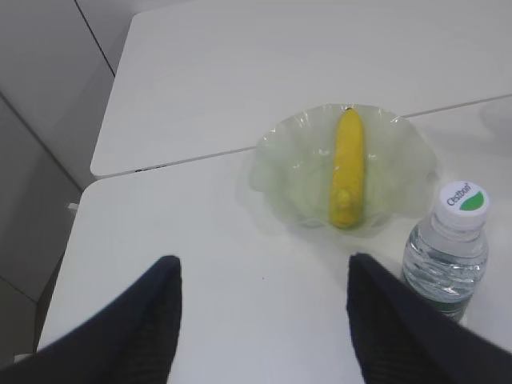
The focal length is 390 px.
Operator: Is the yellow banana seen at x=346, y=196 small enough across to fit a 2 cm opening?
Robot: no
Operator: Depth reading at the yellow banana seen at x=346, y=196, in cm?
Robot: 38.9 cm
